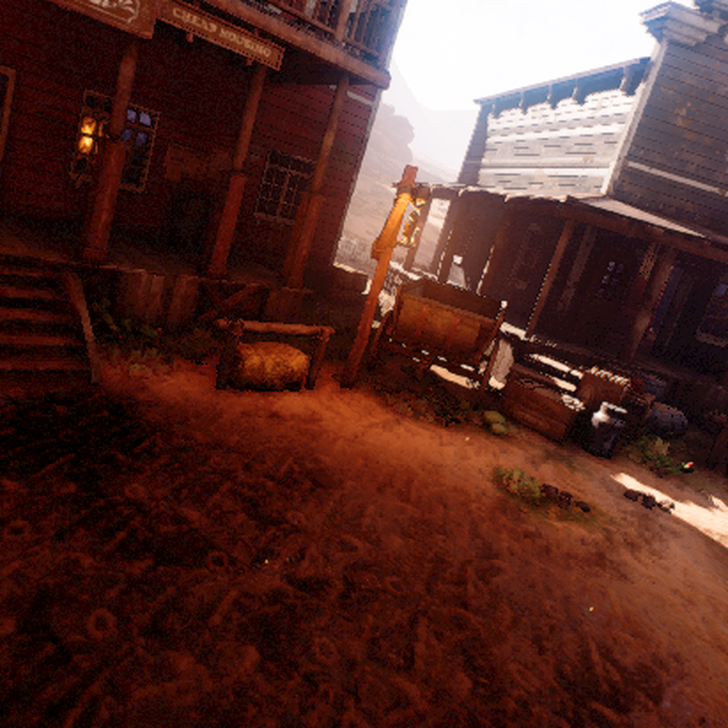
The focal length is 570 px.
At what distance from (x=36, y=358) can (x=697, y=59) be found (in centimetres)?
1418

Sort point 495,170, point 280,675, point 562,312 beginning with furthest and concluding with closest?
point 495,170, point 562,312, point 280,675

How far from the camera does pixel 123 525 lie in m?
4.17

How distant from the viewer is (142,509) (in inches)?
174

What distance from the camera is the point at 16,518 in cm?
383

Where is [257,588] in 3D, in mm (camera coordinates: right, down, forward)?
(-769, 1547, 4076)

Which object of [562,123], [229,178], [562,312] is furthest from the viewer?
[562,123]

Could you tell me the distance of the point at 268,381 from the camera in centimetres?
755

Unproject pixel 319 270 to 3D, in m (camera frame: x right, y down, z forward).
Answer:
(-1.18, -2.43, 14.19)

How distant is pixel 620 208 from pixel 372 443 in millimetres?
7869

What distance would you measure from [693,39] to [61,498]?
572 inches

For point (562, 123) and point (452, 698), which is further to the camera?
point (562, 123)

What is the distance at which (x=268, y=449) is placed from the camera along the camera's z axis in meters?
6.07

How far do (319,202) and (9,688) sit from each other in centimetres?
826

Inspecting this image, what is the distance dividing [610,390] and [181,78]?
30.2 ft

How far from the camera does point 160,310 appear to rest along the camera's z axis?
8223mm

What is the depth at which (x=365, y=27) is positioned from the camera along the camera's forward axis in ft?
27.9

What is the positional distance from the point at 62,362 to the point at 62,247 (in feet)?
8.33

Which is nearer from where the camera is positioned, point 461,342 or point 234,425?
point 234,425

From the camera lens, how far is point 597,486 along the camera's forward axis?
8.16 meters

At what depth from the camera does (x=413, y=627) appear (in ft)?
14.1

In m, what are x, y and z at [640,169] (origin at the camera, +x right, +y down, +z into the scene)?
(6.00, -4.38, 13.10)

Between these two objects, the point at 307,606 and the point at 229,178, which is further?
the point at 229,178
